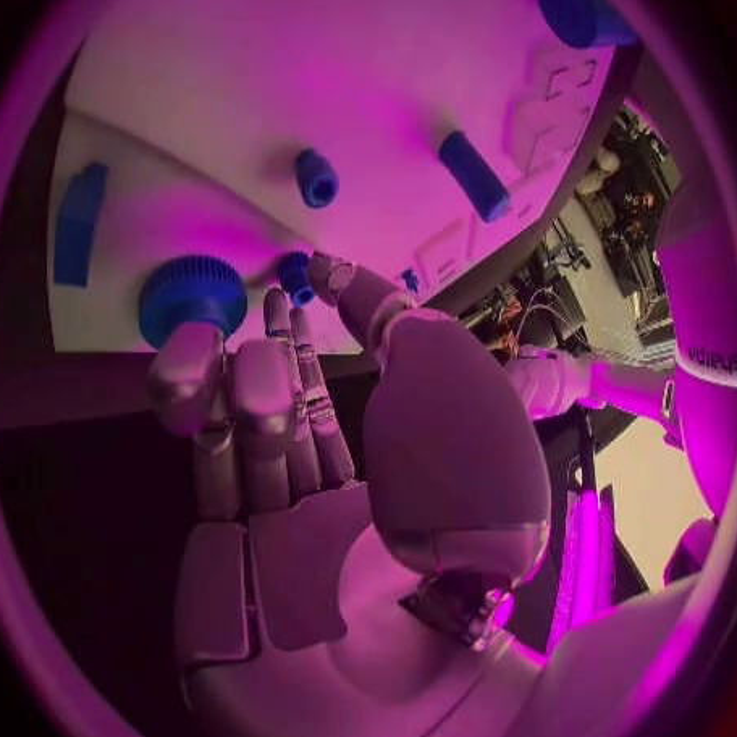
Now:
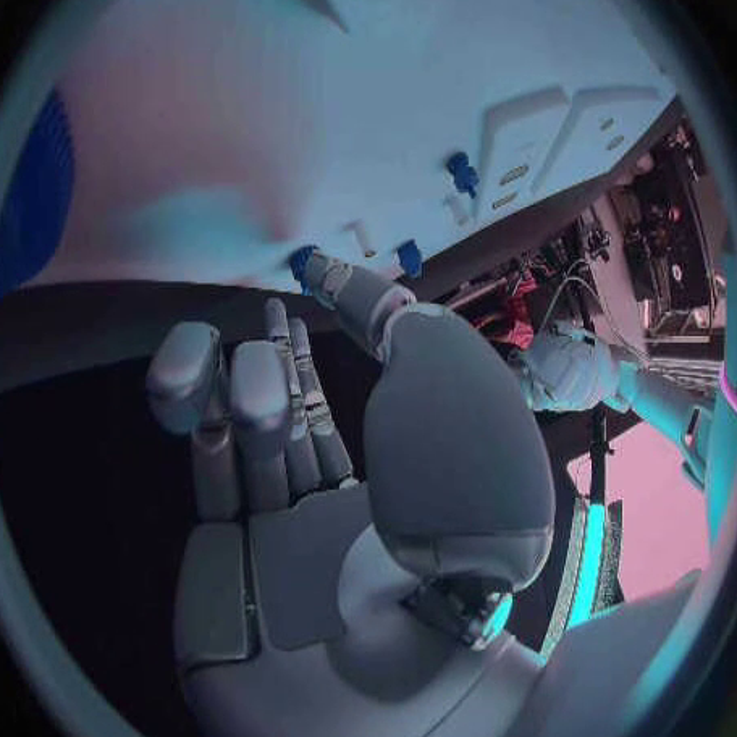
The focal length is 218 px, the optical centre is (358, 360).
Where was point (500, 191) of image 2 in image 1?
[441, 273]
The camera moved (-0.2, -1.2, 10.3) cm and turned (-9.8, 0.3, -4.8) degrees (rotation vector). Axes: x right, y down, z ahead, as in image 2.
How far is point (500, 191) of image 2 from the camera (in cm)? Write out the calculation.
Same point in image 1: (441, 273)
Lens distortion: too large to triangulate
Depth ~ 13.1 cm
